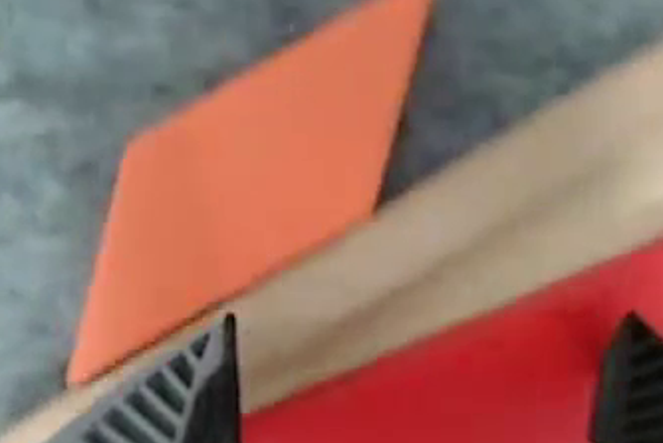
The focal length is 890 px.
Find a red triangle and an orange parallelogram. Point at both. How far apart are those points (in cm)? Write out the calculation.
Red triangle: pixel (485, 432), depth ≈ 12.4 cm
Orange parallelogram: pixel (257, 171), depth ≈ 12.0 cm
Offset across the image ≈ 4.7 cm
Depth offset = 12.4 - 12.0 = 0.4 cm
Straight-line distance = √(offset across the image² + depth offset²) = √(4.7² + 0.4²) = 4.7 cm
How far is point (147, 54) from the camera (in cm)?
11.8
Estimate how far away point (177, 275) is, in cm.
12.2
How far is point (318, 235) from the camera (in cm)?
12.1
